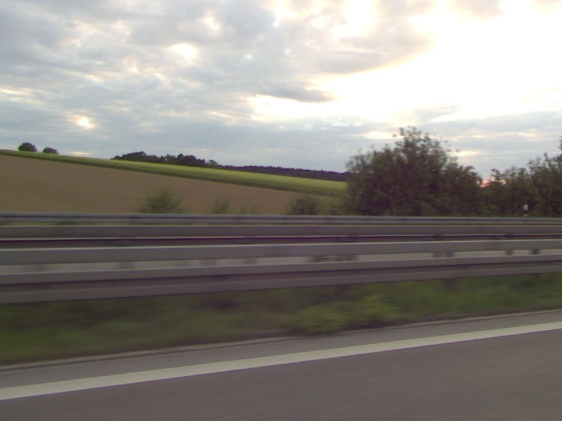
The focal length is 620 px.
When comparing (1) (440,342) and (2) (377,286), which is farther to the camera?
(2) (377,286)

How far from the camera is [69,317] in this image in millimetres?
6974

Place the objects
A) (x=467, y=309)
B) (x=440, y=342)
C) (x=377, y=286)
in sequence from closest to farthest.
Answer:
(x=440, y=342), (x=467, y=309), (x=377, y=286)

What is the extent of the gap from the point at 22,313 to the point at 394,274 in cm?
474

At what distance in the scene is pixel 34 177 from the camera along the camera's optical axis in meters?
78.4

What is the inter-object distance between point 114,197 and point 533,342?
59987 mm

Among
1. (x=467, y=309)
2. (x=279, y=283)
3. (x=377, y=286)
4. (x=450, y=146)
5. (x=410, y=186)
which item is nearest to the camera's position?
(x=279, y=283)

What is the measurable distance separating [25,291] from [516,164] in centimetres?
3624

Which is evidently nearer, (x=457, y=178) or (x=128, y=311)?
(x=128, y=311)

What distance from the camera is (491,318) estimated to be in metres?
8.09

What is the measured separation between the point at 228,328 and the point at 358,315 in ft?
5.36

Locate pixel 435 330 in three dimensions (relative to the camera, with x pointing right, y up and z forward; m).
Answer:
(1.85, -1.38, 7.30)

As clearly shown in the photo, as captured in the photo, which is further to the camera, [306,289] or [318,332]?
[306,289]

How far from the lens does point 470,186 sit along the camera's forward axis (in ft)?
118

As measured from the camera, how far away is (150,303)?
25.6ft

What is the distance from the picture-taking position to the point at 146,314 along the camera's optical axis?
737 cm

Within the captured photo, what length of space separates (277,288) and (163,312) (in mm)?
1690

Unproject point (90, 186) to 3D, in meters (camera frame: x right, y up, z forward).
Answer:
(-21.76, 2.66, 73.26)

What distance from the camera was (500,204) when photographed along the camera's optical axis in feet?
121

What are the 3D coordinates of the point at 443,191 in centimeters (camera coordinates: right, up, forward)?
(929, 100, 3459)

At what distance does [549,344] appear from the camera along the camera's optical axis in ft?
21.5

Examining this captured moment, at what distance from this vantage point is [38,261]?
6.86m

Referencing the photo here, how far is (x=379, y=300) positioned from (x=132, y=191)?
65.0 metres
